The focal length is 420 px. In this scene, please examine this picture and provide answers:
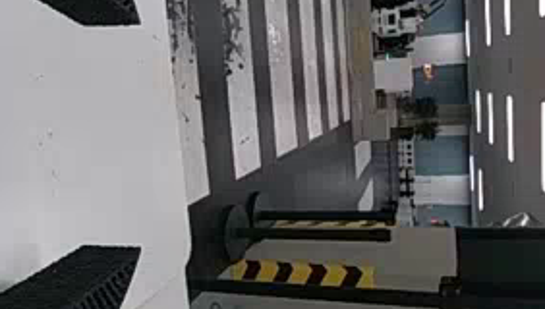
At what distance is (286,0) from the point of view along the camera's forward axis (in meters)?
3.523

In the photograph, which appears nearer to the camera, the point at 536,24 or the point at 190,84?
the point at 190,84

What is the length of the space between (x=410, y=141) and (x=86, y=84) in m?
14.767

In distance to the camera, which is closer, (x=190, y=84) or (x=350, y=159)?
(x=190, y=84)

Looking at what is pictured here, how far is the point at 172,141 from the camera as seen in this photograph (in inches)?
22.90

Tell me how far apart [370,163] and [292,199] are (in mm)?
5242

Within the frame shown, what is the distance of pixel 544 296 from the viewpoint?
1.266 m

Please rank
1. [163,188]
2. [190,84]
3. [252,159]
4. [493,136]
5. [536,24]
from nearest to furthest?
[163,188], [190,84], [252,159], [536,24], [493,136]

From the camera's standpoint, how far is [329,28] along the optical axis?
16.887ft

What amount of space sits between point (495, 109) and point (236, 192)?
8567 millimetres

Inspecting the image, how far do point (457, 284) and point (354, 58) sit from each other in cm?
573.9

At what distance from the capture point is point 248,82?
2719mm

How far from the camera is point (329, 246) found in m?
2.600

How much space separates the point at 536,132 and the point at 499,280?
18.781 feet

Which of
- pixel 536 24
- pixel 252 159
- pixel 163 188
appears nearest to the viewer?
pixel 163 188

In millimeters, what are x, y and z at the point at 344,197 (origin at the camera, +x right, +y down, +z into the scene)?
(1003, 595, 5796)

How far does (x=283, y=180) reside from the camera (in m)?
3.325

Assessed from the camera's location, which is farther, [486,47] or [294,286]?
[486,47]

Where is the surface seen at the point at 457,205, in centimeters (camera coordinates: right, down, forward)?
(628.0, 173.8, 1408.6)

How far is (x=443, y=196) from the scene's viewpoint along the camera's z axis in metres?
14.219

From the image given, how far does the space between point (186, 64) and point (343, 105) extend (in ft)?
13.060

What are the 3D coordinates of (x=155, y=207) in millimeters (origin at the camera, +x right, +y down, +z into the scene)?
(-148, 67, 544)

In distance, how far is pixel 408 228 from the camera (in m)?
2.812
